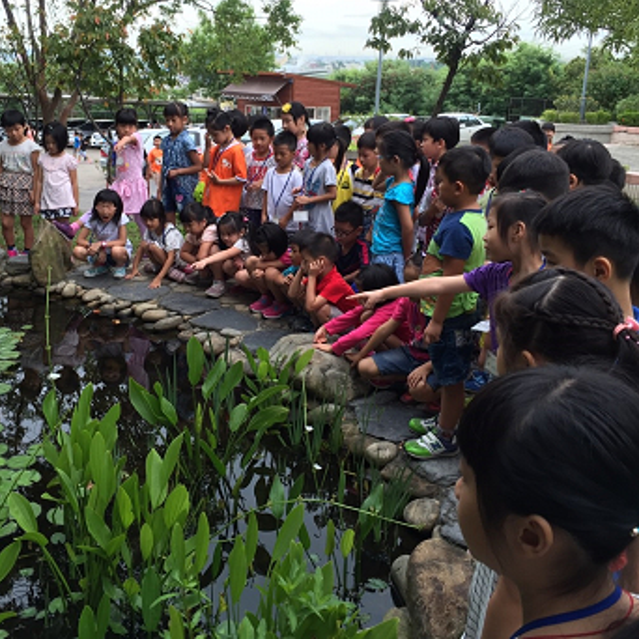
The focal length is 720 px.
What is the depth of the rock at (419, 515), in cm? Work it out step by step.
Edge pixels: (402, 515), (439, 515)
Actual span ≈ 14.3 cm
Span in the image = 439 - 402 = 37 px
Depth = focal length · actual span / span in the image = 720 · 14.3 / 37 = 278.3 cm
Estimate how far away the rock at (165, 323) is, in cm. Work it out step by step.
Edge pixels: (151, 328), (183, 319)
Actual span ≈ 23.6 cm
Span in the image = √((183 - 151)² + (328 - 319)²) = 33 px
Depth = focal length · actual span / span in the image = 720 · 23.6 / 33 = 514.9 cm
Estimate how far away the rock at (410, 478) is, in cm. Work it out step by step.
Edge pixels: (392, 460), (435, 497)
Actual span ≈ 24.1 cm
Span in the image = √((435 - 392)² + (497 - 460)²) = 57 px
Depth = focal length · actual span / span in the image = 720 · 24.1 / 57 = 304.4 cm
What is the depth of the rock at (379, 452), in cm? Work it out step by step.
Edge pixels: (363, 454), (397, 454)
Actual span ≈ 15.3 cm
Span in the image = 397 - 363 = 34 px
Depth = focal length · actual span / span in the image = 720 · 15.3 / 34 = 324.0 cm
